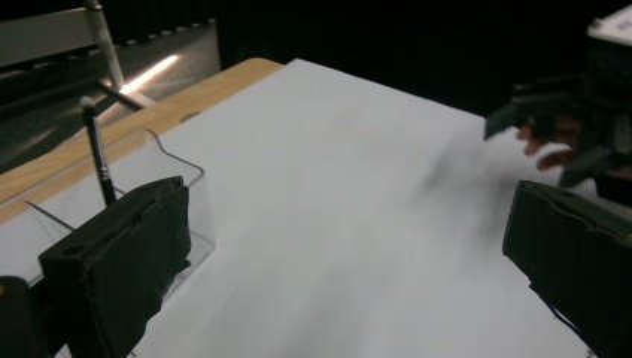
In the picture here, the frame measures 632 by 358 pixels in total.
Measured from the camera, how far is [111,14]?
1908 mm

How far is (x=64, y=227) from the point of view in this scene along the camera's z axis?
0.185 m

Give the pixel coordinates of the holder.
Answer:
(175, 170)

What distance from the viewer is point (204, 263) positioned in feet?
0.904

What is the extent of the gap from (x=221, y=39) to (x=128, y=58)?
0.874 metres

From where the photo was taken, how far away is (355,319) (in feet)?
0.825

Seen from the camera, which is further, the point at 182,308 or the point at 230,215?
the point at 230,215

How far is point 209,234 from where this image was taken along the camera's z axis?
27.2cm

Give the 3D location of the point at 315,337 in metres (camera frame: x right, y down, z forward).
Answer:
(-0.001, 0.117, 0.238)

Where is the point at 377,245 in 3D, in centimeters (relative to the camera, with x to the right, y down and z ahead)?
(5.9, 6.3, 30.9)

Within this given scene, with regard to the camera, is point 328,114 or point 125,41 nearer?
point 328,114

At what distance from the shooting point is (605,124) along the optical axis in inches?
10.76

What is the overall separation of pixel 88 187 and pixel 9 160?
4.521ft

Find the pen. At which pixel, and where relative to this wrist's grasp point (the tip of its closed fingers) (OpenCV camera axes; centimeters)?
[100,157], offset (-15.0, -2.2, 9.6)

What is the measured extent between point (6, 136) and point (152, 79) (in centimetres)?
69.9

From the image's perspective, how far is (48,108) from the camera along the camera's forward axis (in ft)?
4.780

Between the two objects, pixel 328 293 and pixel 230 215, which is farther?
pixel 230 215

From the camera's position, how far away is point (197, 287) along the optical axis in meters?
0.259

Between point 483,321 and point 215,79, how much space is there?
0.529 meters
